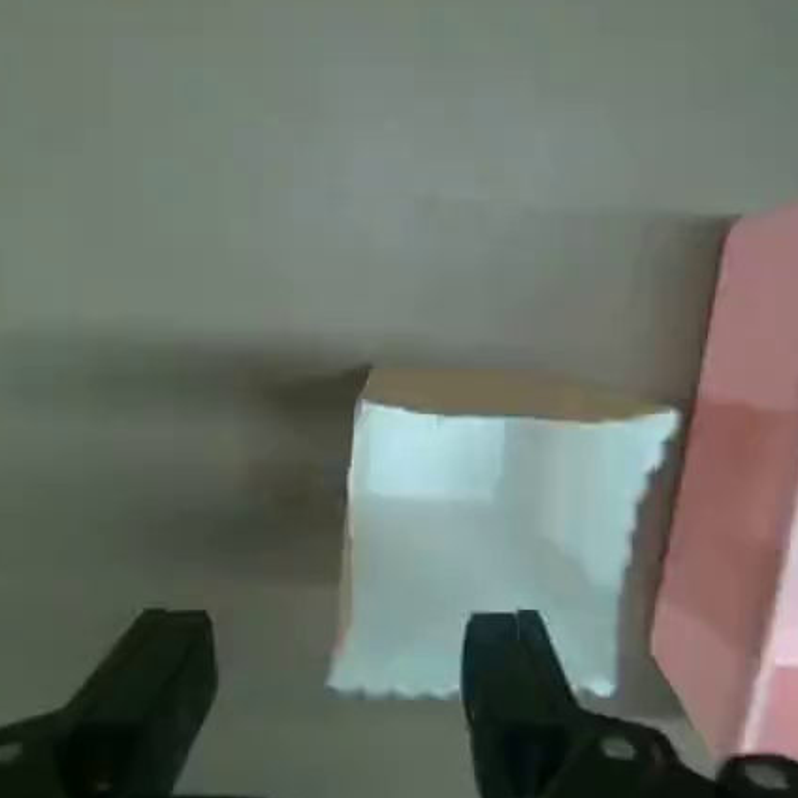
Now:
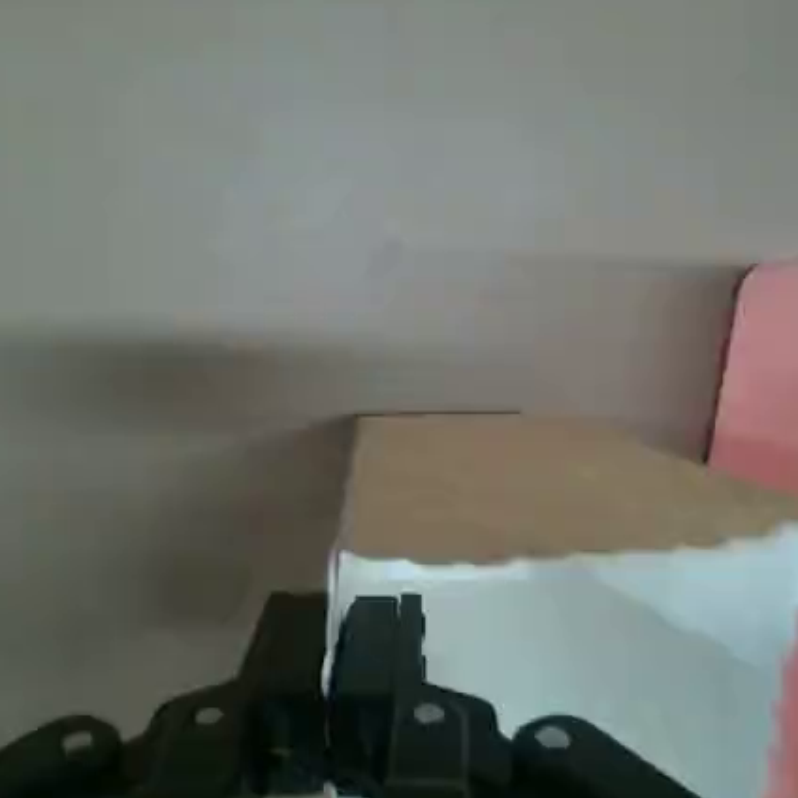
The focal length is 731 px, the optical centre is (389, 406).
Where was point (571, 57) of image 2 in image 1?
[576, 48]
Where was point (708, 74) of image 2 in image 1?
[696, 59]
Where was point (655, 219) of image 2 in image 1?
[649, 184]
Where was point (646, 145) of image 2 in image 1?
[641, 121]
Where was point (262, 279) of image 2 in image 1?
[319, 233]
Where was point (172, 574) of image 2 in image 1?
[243, 473]
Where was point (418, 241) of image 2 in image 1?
[446, 203]
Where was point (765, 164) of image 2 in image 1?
[747, 136]
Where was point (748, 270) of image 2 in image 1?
[733, 222]
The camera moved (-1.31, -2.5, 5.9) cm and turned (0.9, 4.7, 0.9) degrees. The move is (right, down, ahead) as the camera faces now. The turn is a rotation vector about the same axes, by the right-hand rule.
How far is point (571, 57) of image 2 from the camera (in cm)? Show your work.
Match in image 1: (576, 48)
Lens distortion: small
Corrected for the turn = (576, 48) rotated by (-0.9, -4.7, -0.9) degrees = (507, 66)
Disparity in x = 507 - 571 = -64 px
Pixels from centre = 507 - 389 = 118 px
Depth = (focal length · move right - pixels from centre · move ahead) / disparity = (731 · (-1.31) - 118 · 5.9) / (-64) = (-957.61 - 696.2) / (-64) = -1653.81 / (-64) = 25.8 cm
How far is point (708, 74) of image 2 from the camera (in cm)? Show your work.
Match in image 1: (696, 59)
Lens distortion: small
Corrected for the turn = (696, 59) rotated by (-0.9, -4.7, -0.9) degrees = (621, 79)
Disparity in x = 621 - 708 = -87 px
Pixels from centre = 621 - 389 = 232 px
Depth = (focal length · move right - pixels from centre · move ahead) / disparity = (731 · (-1.31) - 232 · 5.9) / (-87) = (-957.61 - 1368.8) / (-87) = -2326.41 / (-87) = 26.7 cm
